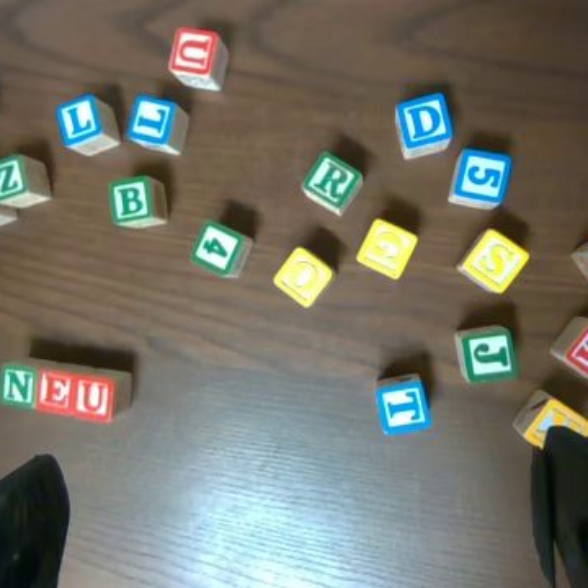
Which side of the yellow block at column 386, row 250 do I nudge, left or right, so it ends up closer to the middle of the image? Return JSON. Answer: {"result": "right"}
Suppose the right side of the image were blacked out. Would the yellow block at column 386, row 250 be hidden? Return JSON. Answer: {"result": "yes"}
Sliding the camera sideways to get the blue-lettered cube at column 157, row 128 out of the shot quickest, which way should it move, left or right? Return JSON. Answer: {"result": "right"}
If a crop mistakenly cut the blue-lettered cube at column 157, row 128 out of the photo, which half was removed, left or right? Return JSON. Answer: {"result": "left"}
